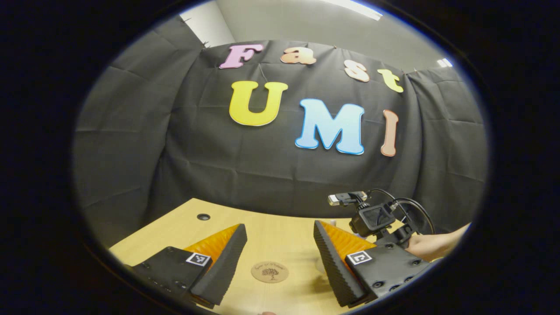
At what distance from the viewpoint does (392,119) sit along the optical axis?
77.4 cm

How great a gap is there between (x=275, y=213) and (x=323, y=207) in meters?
0.301

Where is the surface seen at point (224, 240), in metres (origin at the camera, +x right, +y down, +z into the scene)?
(-0.050, 0.080, 0.100)

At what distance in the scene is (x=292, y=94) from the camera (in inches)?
31.74

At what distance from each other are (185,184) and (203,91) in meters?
0.782

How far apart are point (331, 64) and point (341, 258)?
1.241 metres

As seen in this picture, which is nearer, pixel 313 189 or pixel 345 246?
pixel 345 246

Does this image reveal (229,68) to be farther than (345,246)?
Yes

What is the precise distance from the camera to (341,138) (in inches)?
31.65

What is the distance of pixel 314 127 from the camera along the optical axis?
31.76 inches

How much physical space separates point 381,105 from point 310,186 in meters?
0.885

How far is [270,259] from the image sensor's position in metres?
0.335

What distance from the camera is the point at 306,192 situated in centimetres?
81.1

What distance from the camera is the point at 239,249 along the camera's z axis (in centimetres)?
10.7

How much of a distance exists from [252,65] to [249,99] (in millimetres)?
365

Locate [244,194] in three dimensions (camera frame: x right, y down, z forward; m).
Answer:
(-0.215, 0.220, 0.809)

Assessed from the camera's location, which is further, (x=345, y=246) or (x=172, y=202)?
(x=172, y=202)

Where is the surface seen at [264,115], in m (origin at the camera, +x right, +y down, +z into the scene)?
(-0.094, -0.320, 0.809)

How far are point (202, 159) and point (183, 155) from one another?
0.168 meters

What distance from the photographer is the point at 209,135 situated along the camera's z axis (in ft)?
2.645

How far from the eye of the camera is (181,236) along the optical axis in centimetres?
33.0
